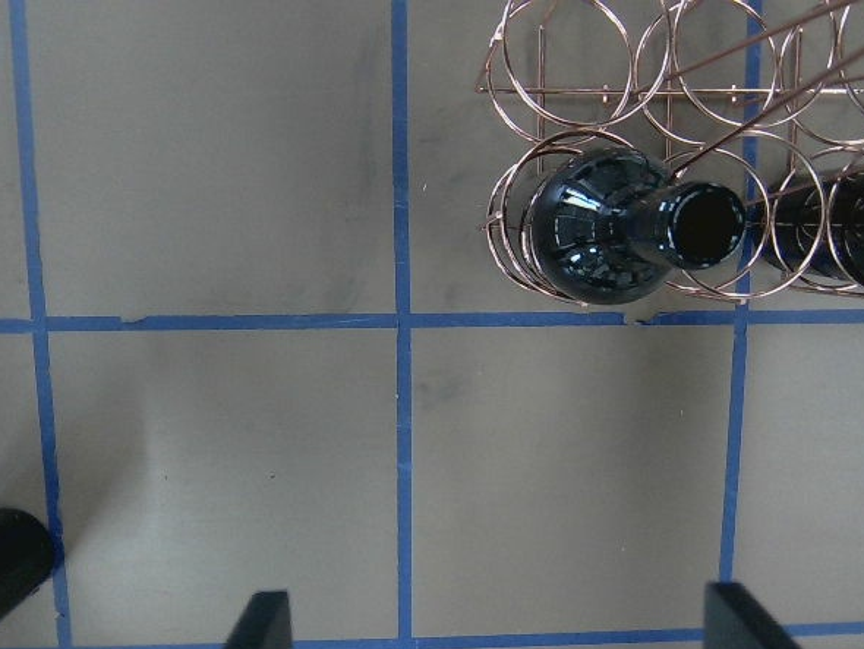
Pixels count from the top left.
<question>Which way and how far, horizontally and vertically, to line the fingers up with the bottle at x=609, y=220? Give it in centimeters. Answer in JSON. Use signs: + is left and down.</question>
<answer>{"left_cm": -5.6, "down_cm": -10.1}</answer>
<question>Along the approach axis, how far is the bottle at x=609, y=220 ahead of the jaws? Give it in centimeters. Answer in JSON.</question>
<answer>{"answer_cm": 12.7}</answer>
